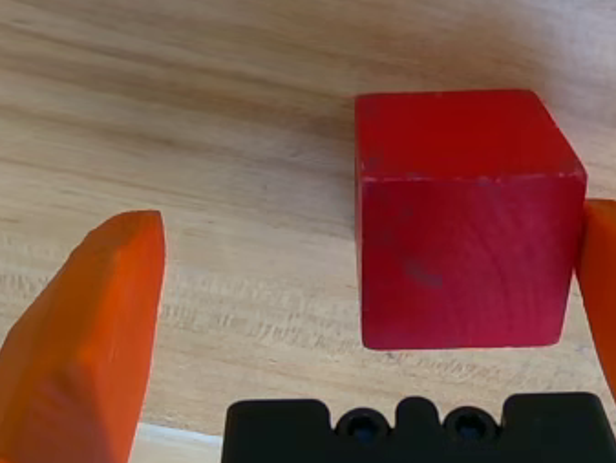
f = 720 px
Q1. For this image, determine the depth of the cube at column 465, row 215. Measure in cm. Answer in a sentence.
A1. Looking through the camera, the cube at column 465, row 215 is about 11.8 cm away.

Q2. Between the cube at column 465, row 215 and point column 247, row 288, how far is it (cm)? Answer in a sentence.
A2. The distance of point column 247, row 288 from the cube at column 465, row 215 is about 8.5 cm.

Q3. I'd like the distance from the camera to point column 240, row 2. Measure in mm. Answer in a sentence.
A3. The range from the camera to point column 240, row 2 is 149 mm.

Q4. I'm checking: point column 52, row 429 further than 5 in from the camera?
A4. No.

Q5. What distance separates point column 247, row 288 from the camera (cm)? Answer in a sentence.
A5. In this image, the depth of point column 247, row 288 is roughly 19.0 cm.

